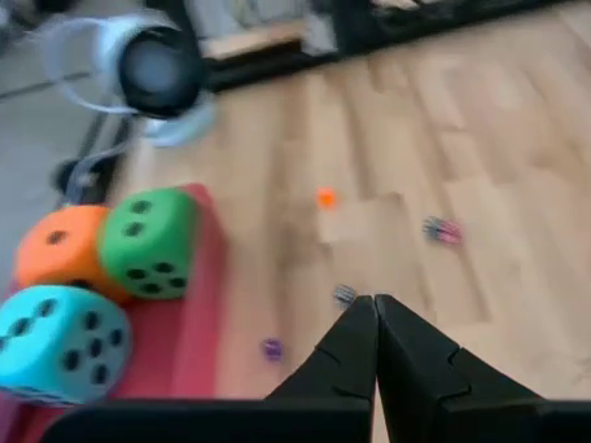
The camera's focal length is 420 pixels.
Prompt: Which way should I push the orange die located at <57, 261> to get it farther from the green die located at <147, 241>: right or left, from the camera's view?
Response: left

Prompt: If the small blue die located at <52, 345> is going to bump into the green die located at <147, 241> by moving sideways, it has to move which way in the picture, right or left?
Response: right

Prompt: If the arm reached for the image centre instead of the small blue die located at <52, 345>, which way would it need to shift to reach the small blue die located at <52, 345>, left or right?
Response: left

